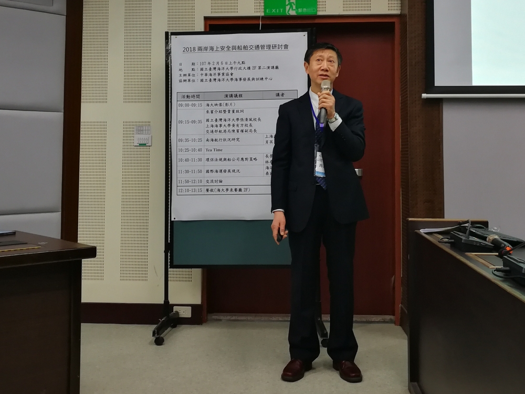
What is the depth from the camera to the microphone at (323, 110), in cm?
194.0
